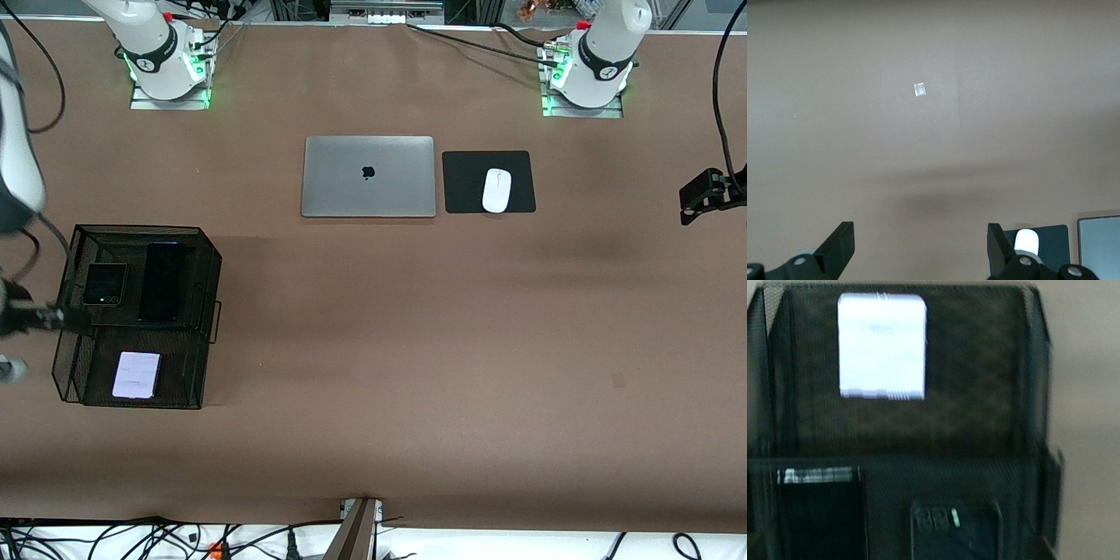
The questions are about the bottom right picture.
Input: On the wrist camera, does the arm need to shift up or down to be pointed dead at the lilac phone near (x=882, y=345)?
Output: up
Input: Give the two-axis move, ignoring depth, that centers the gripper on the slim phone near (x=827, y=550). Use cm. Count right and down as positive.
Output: -6.8, +9.0
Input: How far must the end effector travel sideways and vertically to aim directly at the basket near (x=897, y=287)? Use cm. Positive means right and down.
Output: -1.8, -13.1
